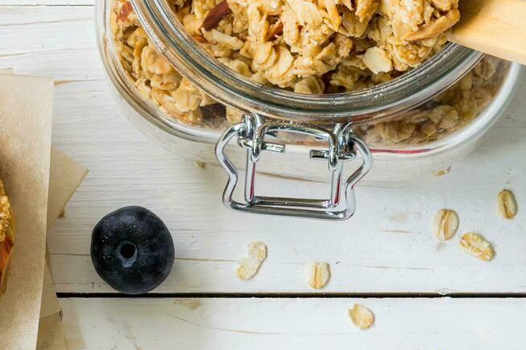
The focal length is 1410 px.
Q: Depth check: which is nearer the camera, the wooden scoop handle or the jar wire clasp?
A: the wooden scoop handle
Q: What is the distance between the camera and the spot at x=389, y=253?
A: around 31.3 centimetres
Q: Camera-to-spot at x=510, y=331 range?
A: around 31.3 centimetres
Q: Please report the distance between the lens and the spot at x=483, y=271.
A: around 31.3 centimetres
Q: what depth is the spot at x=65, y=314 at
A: around 31.2 centimetres
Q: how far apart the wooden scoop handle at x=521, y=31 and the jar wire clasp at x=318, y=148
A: around 5.5 centimetres
